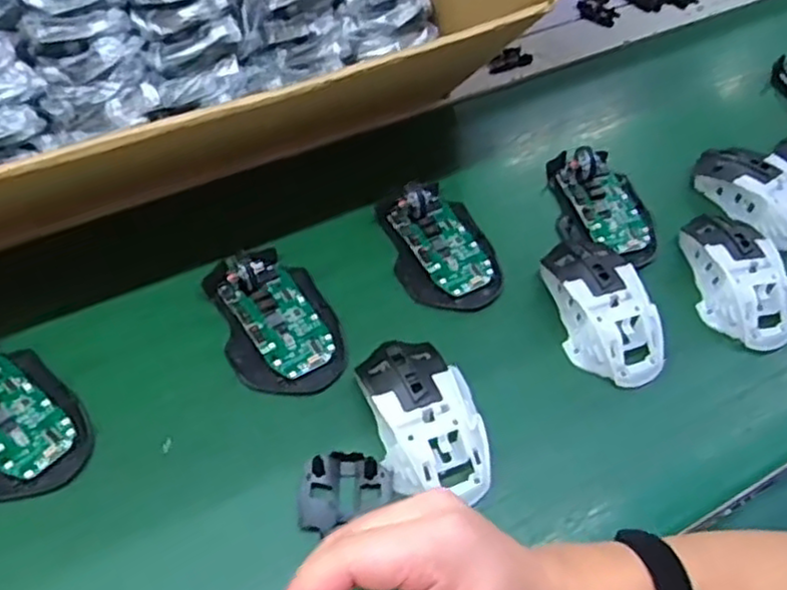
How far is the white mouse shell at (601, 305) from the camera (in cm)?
49.6
